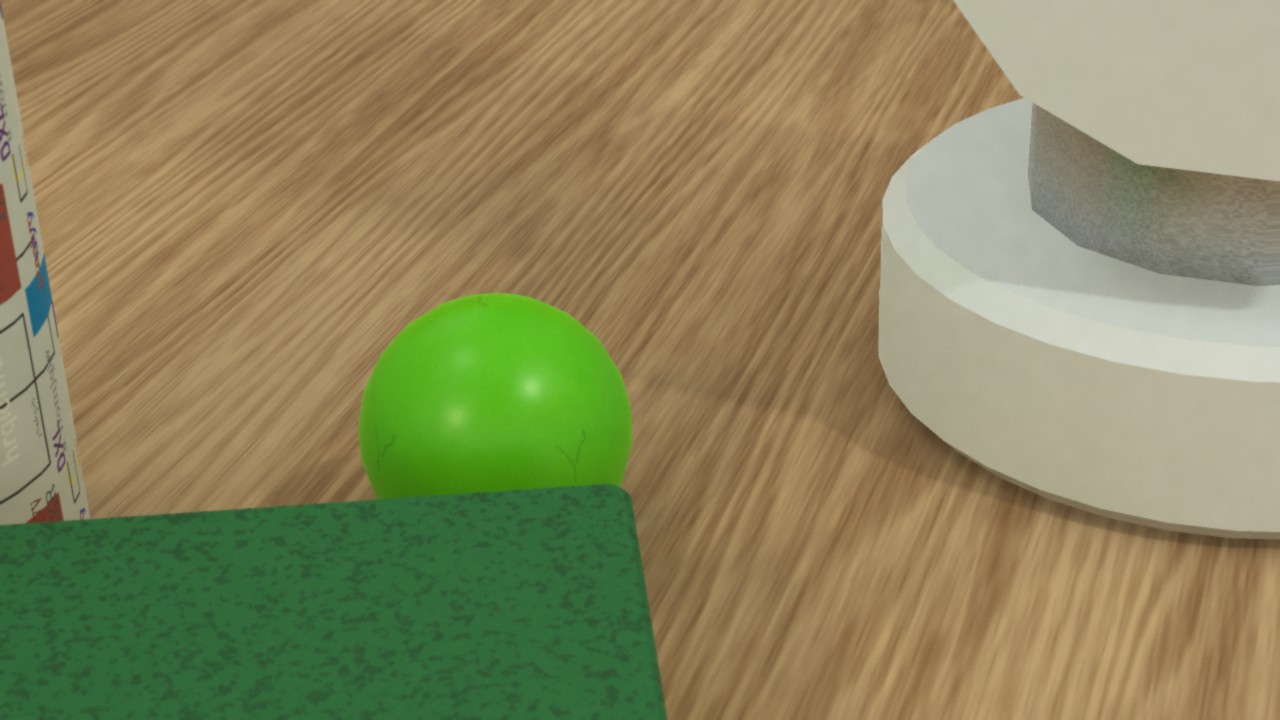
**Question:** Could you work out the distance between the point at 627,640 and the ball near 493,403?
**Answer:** 2.4 inches

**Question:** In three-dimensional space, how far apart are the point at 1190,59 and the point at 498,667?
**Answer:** 5.5 inches

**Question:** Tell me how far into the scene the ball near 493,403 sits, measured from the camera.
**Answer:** 12.4 inches

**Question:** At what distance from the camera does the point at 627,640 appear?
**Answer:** 10.3 inches

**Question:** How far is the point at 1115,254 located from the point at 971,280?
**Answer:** 1.0 inches

